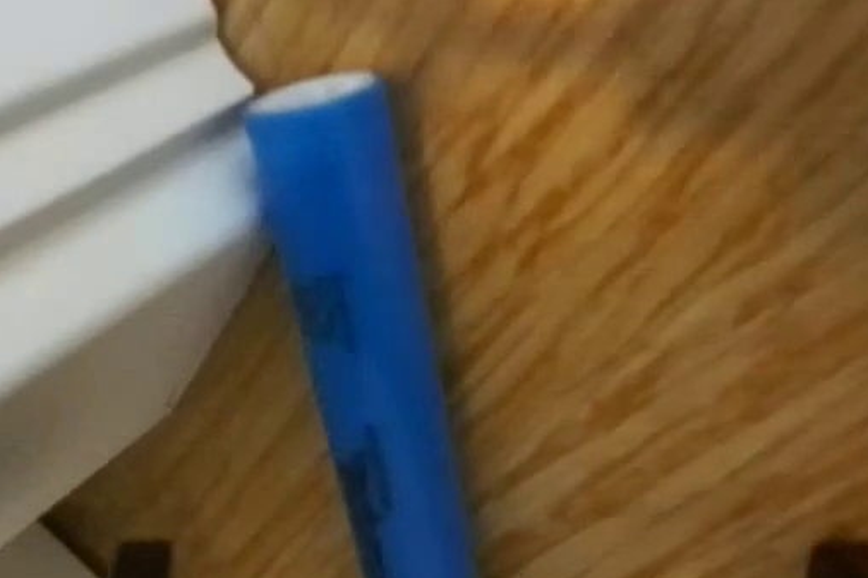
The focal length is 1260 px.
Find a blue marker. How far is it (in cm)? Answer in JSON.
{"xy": [318, 126], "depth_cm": 15.4}
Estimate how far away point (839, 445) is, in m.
0.155
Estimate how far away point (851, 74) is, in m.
0.133
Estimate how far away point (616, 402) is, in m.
0.168
